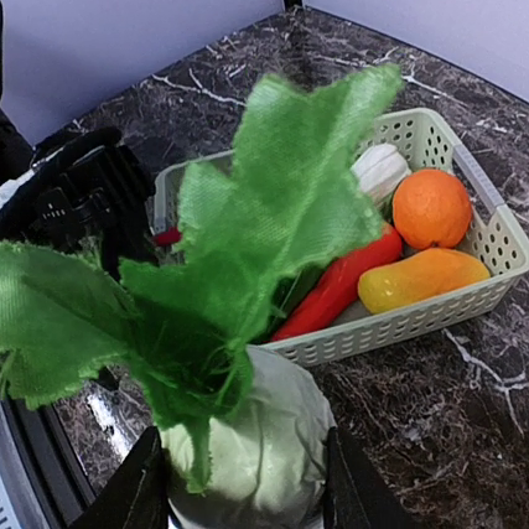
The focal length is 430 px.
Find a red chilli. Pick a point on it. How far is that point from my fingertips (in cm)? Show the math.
Where the fingertips would meet: pixel (247, 447), depth ~ 9.4 cm
Red chilli: pixel (338, 288), depth ~ 35.0 cm
Ahead = object depth - fingertip depth = 35.0 - 9.4 = 25.6 cm
Right of the fingertips ~ 7.8 cm
Down from the fingertips ~ -0.5 cm
Distance = sqrt(ahead**2 + right**2 + down**2) = sqrt(25.6**2 + 7.8**2 + (-0.5)**2) = 26.8 cm
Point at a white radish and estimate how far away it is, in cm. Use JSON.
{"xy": [252, 449], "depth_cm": 8.0}
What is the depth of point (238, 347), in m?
0.072
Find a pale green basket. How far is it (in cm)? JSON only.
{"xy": [520, 259], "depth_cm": 28.7}
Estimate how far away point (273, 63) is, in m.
0.658
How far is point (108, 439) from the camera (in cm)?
33.7
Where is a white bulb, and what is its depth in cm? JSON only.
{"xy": [379, 170], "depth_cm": 38.9}
